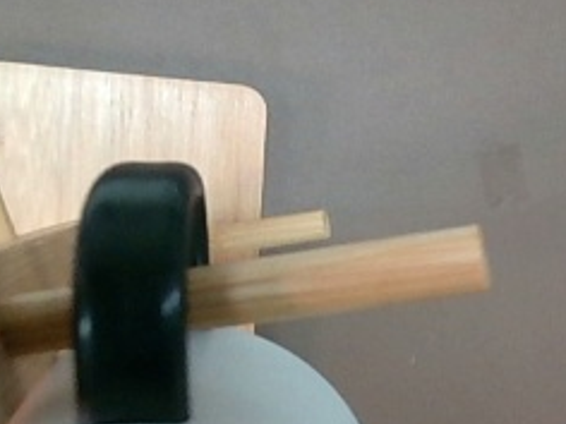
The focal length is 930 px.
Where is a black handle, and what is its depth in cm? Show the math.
Position in the image: (145, 209)
Opposite edges: (141, 164), (141, 422)
Size in the image = 422 - 164 = 258 px
Physical size: about 3.8 cm
Distance = focal length * physical size / size in the image = 930 * 3.8 / 258 = 13.7 cm
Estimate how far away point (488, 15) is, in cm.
47.3
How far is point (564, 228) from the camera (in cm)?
49.6
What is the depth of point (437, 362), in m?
0.487
